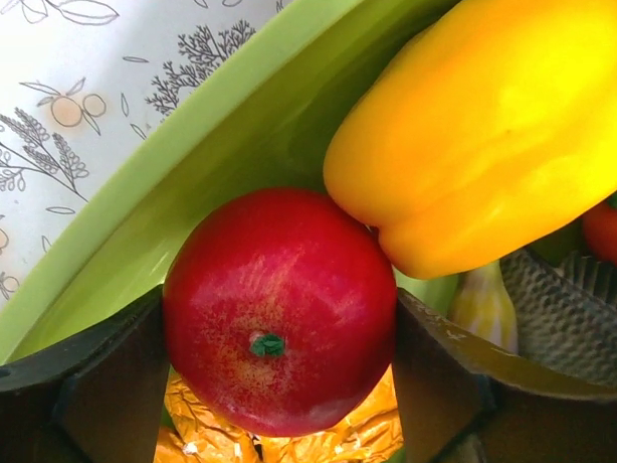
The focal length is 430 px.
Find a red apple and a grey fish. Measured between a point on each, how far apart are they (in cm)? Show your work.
Red apple: at (279, 312), depth ≈ 10.8 cm
Grey fish: at (593, 317), depth ≈ 16.1 cm
Difference across the image ≈ 11.8 cm
Depth difference = 16.1 - 10.8 = 5.3 cm
Total distance = √(difference across the image² + depth difference²) = √(11.8² + 5.3²) = 12.9 cm
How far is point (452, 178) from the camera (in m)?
0.105
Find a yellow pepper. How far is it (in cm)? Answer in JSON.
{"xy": [502, 127], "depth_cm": 9.8}
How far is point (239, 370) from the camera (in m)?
0.111
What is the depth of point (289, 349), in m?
0.109
